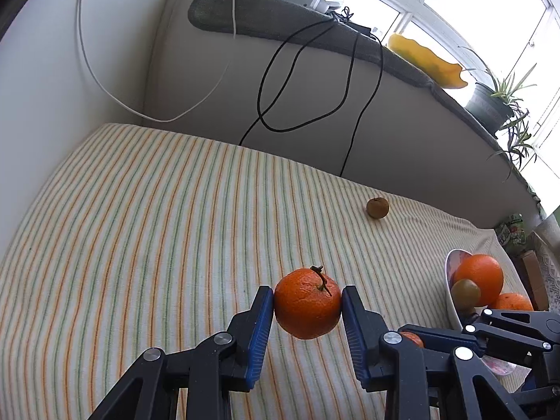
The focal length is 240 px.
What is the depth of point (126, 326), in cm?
10.2
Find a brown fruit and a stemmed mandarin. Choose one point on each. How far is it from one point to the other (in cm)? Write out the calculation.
Brown fruit: pixel (377, 208), depth ≈ 27.1 cm
Stemmed mandarin: pixel (307, 304), depth ≈ 10.8 cm
Difference in the image plane ≈ 10.1 cm
Depth difference = 27.1 - 10.8 = 16.3 cm
Distance = √(difference in the image plane² + depth difference²) = √(10.1² + 16.3²) = 19.2 cm
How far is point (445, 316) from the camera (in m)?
0.23
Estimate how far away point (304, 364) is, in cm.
13.8
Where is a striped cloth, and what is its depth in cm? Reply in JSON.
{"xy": [155, 225], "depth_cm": 15.3}
